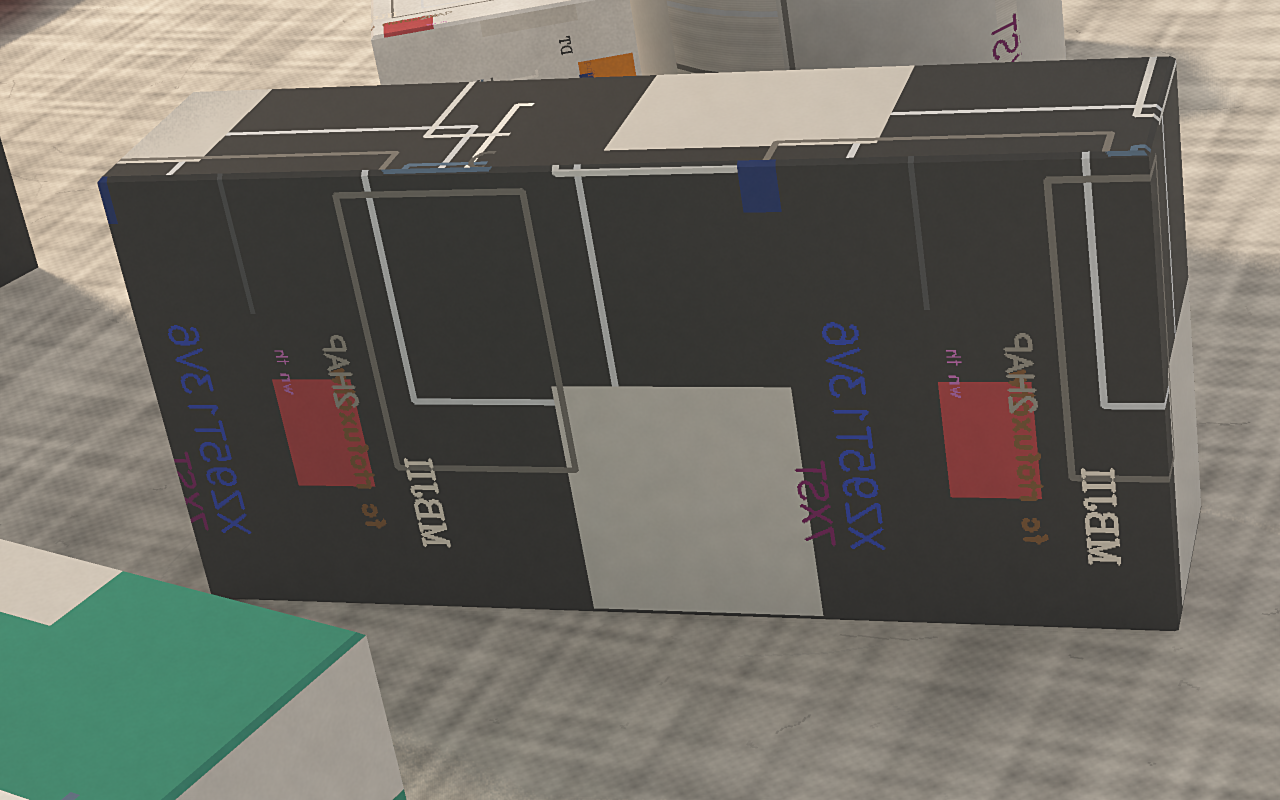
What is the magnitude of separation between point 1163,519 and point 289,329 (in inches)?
6.07

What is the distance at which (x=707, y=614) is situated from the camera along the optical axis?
0.452m

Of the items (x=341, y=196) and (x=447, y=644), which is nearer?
(x=341, y=196)

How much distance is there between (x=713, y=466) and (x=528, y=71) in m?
0.216

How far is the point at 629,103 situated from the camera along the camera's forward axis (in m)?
0.434

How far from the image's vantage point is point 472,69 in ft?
2.049

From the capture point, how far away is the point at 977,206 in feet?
1.302

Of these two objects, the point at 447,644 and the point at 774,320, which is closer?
the point at 774,320

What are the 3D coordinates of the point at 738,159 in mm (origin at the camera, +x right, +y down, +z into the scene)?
(16, -39, 406)

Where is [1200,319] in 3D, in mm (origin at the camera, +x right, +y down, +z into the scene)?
(115, -17, 522)

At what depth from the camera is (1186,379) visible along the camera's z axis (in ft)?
1.424

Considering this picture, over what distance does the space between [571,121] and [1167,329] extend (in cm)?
10.6

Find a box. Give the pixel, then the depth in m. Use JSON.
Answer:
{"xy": [682, 341], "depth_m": 0.425}

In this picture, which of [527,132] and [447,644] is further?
[447,644]

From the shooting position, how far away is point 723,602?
1.474 ft

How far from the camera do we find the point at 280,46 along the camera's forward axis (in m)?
0.759

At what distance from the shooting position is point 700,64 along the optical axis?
49.8cm

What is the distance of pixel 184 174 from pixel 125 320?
6.79 inches
